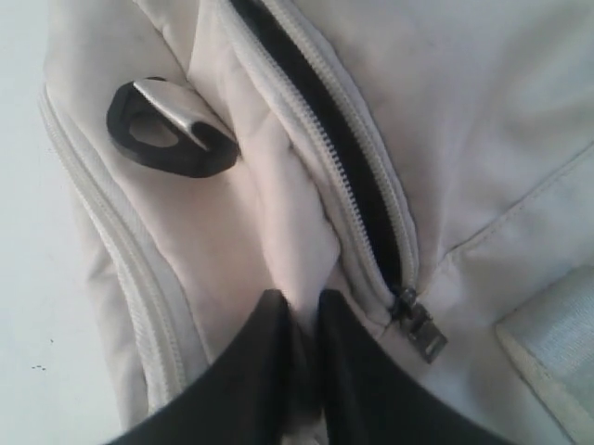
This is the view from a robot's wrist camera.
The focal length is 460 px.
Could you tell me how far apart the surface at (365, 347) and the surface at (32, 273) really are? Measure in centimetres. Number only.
29.0

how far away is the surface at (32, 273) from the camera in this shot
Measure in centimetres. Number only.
30.8

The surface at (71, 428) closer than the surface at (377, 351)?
no

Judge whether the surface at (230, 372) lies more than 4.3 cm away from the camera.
yes

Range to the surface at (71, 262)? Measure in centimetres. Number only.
30.6

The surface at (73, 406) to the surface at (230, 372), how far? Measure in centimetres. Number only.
24.2

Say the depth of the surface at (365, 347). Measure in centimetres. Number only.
8.9

